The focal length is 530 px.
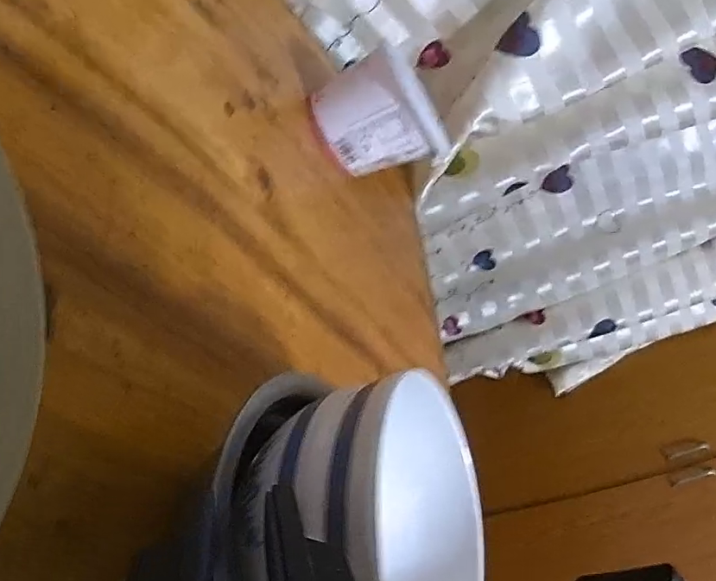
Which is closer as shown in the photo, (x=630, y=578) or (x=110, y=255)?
(x=110, y=255)

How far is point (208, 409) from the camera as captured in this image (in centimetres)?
19.4

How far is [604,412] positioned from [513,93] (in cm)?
71.5

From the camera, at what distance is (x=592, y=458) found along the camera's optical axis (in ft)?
3.228

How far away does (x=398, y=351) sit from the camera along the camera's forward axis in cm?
42.5

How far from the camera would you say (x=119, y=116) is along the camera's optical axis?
0.672 ft

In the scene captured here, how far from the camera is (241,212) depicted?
0.270 m

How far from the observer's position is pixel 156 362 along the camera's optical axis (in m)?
0.177

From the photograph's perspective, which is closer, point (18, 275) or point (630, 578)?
point (18, 275)

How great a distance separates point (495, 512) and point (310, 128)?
89.5 cm

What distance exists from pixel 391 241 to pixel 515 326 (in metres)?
0.628

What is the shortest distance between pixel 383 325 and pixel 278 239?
0.138 m

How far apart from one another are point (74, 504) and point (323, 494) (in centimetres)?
7.2

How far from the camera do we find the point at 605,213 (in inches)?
36.24

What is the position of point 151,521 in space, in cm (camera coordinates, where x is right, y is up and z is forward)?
(-6.4, -7.4, 14.9)

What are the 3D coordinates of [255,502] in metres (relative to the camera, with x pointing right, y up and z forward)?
(-0.026, -0.055, 0.129)

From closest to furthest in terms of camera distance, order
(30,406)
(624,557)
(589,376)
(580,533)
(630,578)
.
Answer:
1. (30,406)
2. (630,578)
3. (624,557)
4. (580,533)
5. (589,376)

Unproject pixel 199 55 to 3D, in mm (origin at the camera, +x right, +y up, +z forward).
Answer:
(-88, 148, 294)

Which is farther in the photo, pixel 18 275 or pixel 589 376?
pixel 589 376

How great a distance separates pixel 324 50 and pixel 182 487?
56.4 cm

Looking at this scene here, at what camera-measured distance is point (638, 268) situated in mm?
932

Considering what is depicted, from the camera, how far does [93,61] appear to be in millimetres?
200

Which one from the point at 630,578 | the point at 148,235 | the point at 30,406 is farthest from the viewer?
the point at 630,578
